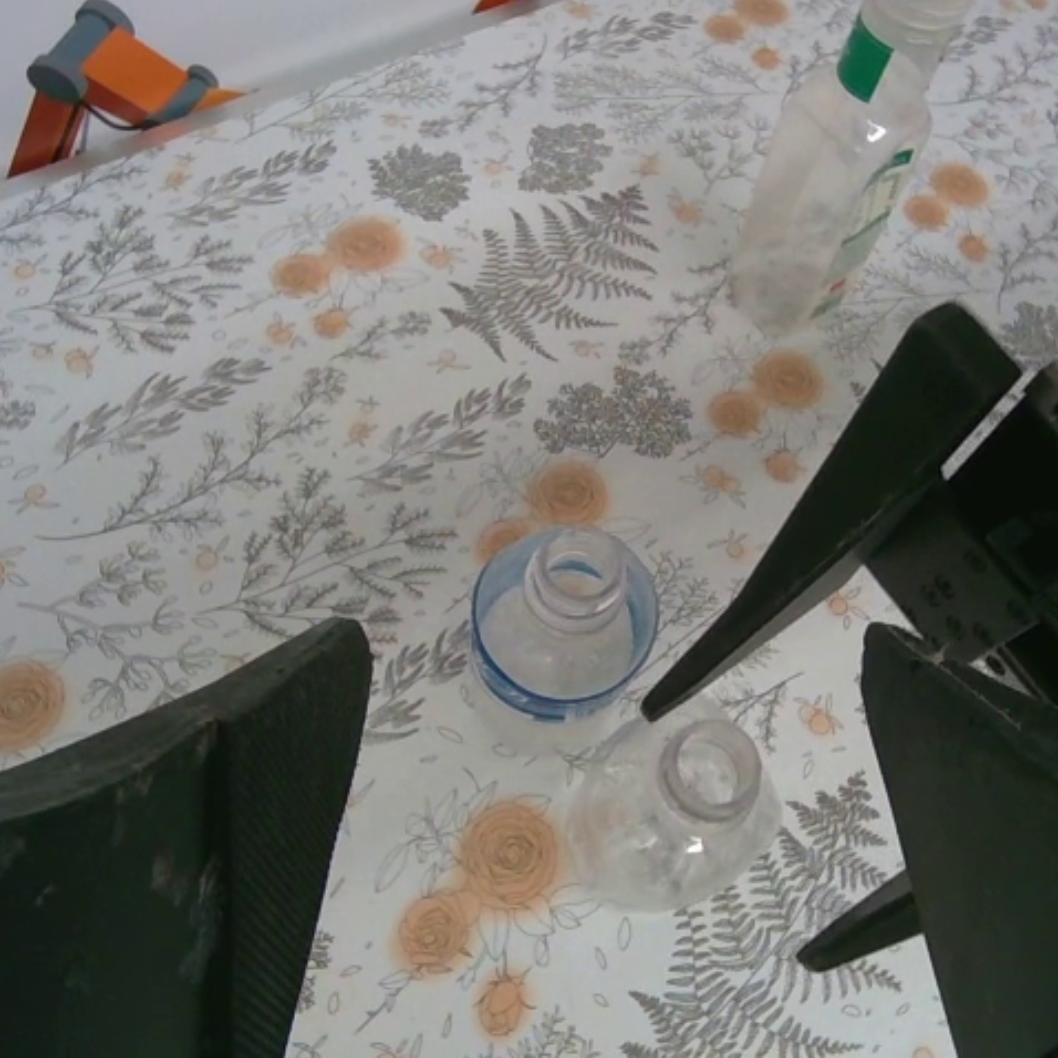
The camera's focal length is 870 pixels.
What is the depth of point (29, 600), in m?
0.386
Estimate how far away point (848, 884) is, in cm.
37.8
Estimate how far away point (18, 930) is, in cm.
6.5
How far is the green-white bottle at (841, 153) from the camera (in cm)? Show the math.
Real span ≈ 7.1 cm
Opposite edges: (775, 128), (909, 179)
Span in pixels = √((909 − 775)² + (179 − 128)²) = 143 px
Distance = focal length × real span / span in pixels = 870 × 7.1 / 143 = 43.2 cm
